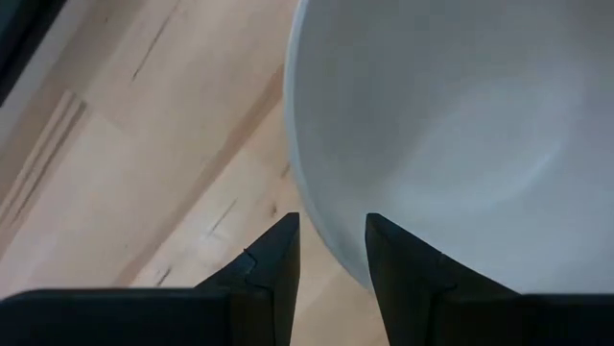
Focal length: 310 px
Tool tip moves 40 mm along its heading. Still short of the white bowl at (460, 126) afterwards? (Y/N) Y
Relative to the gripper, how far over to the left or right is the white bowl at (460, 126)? For the fingers to line up with the white bowl at (460, 126), the hand should shift 6.7 cm to the right.
